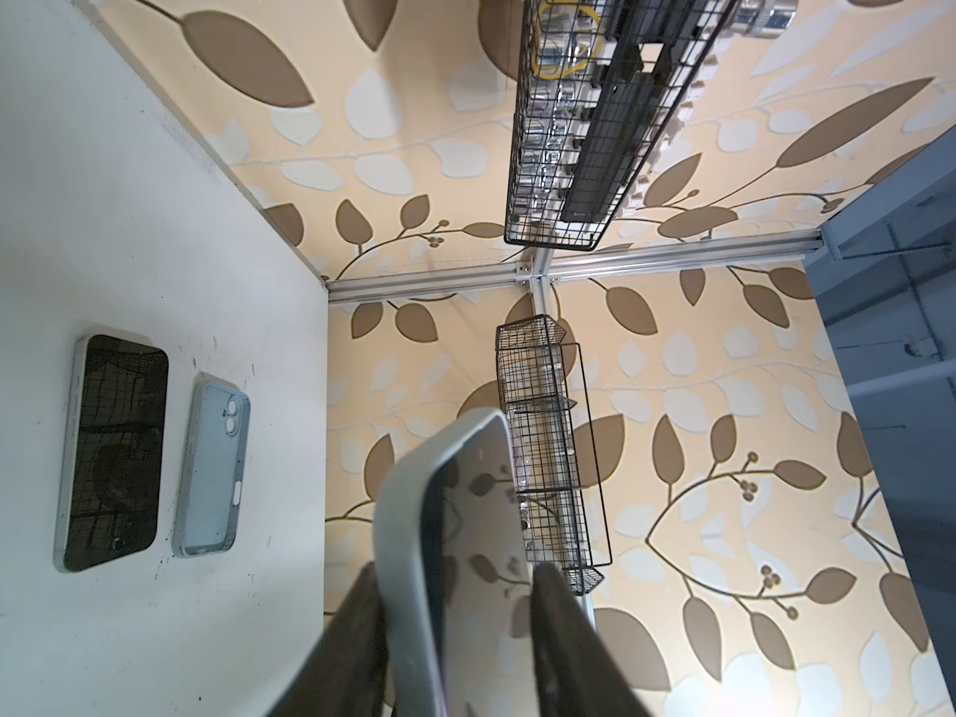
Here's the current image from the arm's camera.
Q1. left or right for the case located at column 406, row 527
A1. Left

